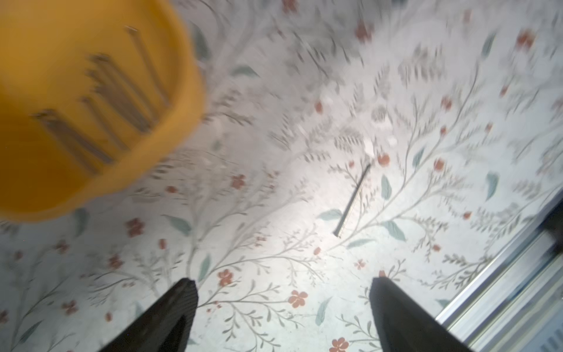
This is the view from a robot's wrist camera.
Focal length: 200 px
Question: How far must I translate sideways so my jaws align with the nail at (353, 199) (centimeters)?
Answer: Right: 7.1cm

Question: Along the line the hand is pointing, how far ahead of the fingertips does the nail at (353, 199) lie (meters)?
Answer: 0.101m

